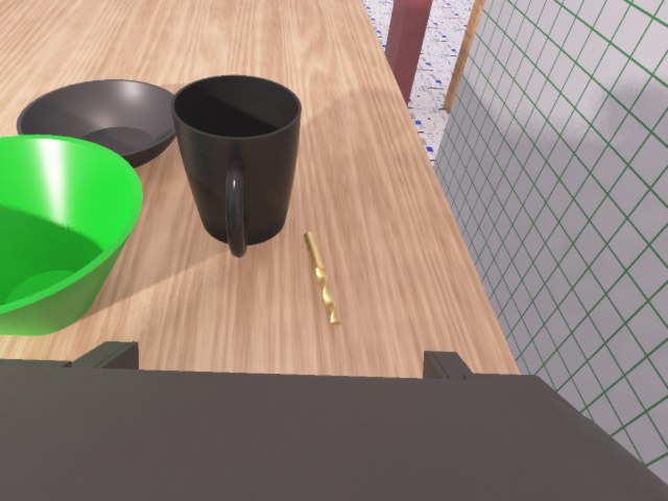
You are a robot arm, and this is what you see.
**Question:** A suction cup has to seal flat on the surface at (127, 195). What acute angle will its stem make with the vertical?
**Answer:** About 61 deg

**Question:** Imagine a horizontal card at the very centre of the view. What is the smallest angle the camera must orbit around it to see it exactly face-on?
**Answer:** About 44 deg

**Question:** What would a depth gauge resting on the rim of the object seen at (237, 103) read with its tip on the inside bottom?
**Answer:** About 9.5 centimetres

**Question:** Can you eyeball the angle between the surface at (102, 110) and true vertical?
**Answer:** About 44 deg

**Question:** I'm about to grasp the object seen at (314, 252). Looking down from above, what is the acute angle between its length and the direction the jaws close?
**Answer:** About 74 deg

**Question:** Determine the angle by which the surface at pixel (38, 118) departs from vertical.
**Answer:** About 30 deg

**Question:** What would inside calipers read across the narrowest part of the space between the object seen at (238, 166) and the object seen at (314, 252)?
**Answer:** About 1.9 centimetres

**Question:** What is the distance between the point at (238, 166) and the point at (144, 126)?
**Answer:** About 21.3 centimetres

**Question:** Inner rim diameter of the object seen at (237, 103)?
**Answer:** About 7.9 centimetres

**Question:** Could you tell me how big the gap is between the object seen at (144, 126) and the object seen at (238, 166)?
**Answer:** About 4.3 centimetres

